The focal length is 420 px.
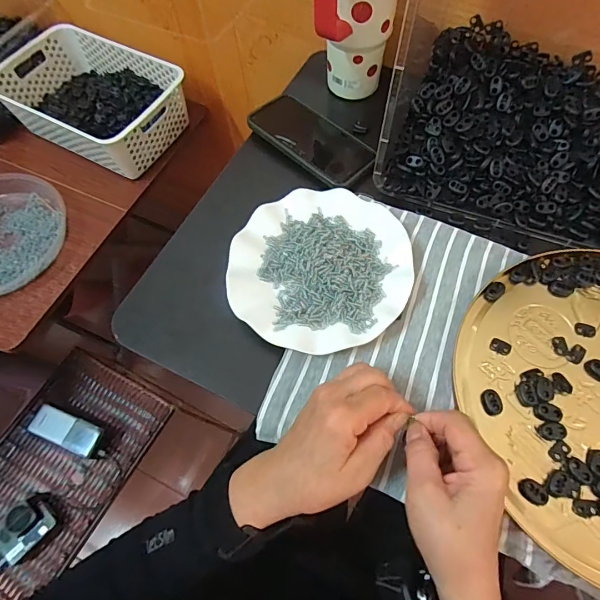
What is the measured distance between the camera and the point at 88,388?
84.5cm

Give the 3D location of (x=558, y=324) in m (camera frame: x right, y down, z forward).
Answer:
(0.256, 0.023, 0.403)

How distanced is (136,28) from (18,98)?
264 mm

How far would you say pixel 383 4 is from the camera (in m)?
0.427

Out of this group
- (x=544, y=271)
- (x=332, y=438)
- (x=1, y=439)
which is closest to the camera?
(x=332, y=438)

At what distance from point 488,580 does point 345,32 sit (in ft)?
1.699

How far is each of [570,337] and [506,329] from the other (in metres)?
0.060

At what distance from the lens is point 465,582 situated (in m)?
0.271

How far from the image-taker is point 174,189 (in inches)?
33.13

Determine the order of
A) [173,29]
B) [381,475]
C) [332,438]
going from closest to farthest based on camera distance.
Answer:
1. [332,438]
2. [381,475]
3. [173,29]

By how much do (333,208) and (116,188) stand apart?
0.498 metres

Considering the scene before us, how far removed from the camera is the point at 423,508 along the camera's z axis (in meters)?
0.287

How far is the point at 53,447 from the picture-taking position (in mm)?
817

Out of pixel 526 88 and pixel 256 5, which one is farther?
pixel 256 5

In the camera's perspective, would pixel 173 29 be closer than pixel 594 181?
No

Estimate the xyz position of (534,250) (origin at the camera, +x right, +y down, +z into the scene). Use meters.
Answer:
(0.255, -0.054, 0.437)

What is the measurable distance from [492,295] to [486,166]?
0.469 ft

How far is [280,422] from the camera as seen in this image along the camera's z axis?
1.259ft

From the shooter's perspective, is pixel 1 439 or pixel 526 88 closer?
pixel 526 88

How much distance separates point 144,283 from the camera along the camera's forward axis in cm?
44.1

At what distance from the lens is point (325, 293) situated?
41.7 centimetres

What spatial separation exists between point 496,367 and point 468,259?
0.118 meters

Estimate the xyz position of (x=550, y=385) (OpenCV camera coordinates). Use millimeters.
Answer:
(229, 77, 375)
